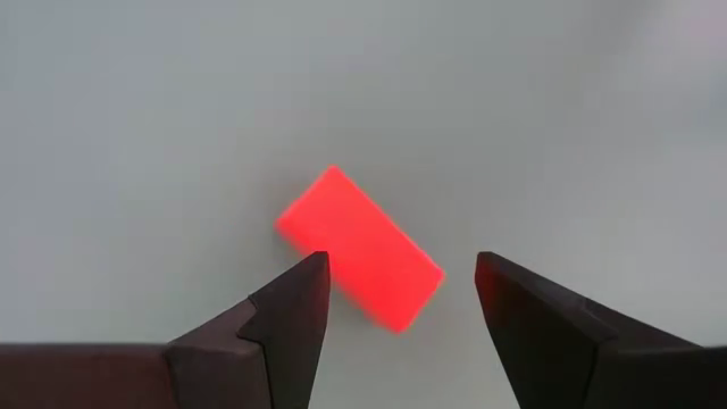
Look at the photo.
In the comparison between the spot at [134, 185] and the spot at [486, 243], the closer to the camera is the spot at [134, 185].
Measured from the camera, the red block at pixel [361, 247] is 5.2 in away.
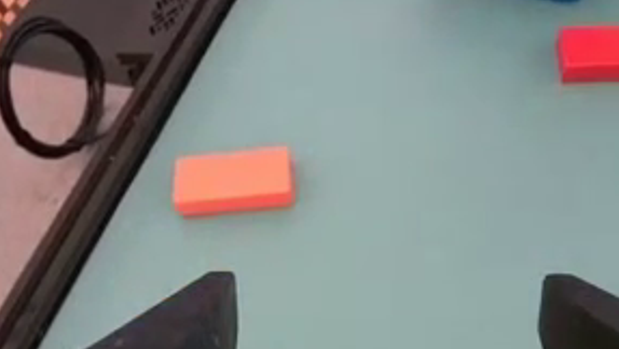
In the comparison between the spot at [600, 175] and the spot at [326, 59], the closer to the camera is the spot at [600, 175].
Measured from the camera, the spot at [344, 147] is 15.0 in away.
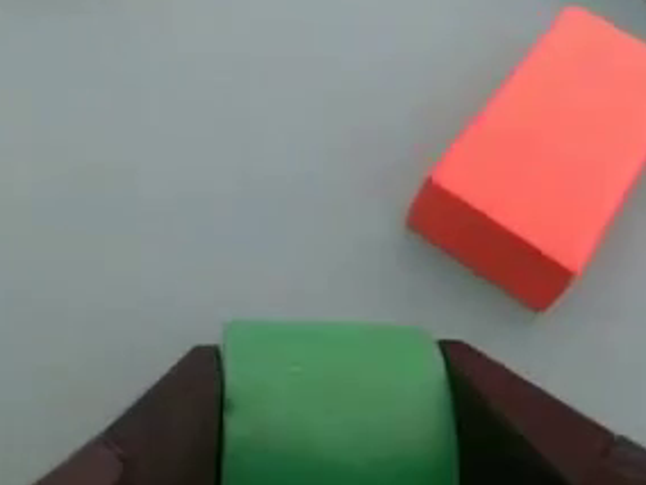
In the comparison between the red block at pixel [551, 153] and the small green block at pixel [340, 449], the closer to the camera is the small green block.
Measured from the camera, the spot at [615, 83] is 5.9 in away.
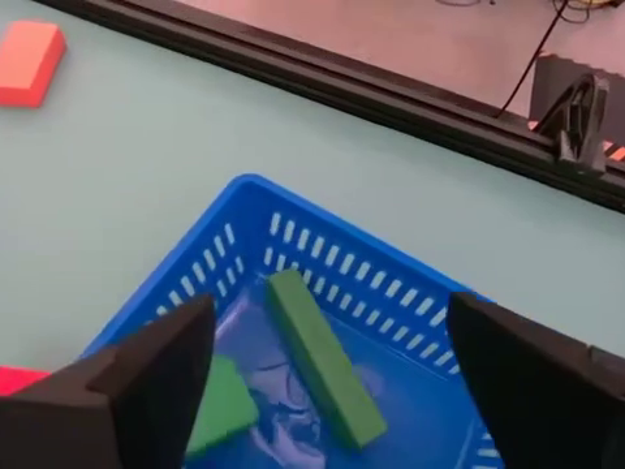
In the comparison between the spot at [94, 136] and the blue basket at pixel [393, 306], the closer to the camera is the blue basket at pixel [393, 306].
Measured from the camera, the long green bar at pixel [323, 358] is 6.5 in away.
